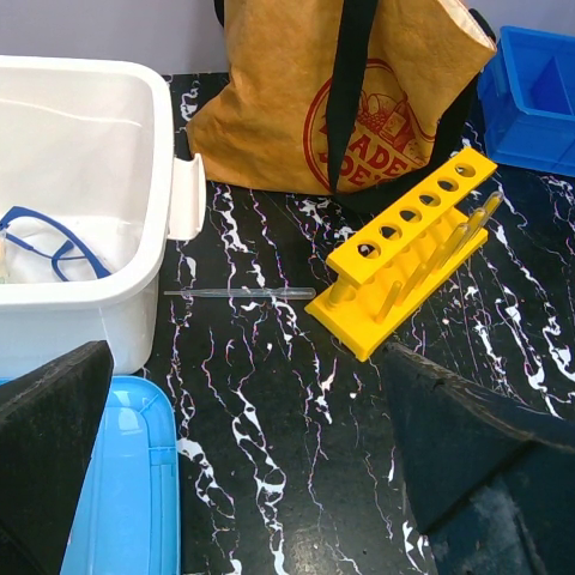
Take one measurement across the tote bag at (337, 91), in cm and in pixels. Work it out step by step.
Real span ~ 23.6 cm
Edges: (230, 70), (465, 116)
Span in the image = sqrt((465 - 230)**2 + (116 - 70)**2) = 239 px
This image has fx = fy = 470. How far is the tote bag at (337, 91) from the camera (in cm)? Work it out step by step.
Distance from the camera = focal length * real span / span in the image = 470 * 23.6 / 239 = 46.4 cm
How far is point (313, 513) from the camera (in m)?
0.379
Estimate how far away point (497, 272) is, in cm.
52.6
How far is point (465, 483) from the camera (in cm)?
9.2
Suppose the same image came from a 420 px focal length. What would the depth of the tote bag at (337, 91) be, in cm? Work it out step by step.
Distance from the camera = focal length * real span / span in the image = 420 * 23.6 / 239 = 41.5 cm
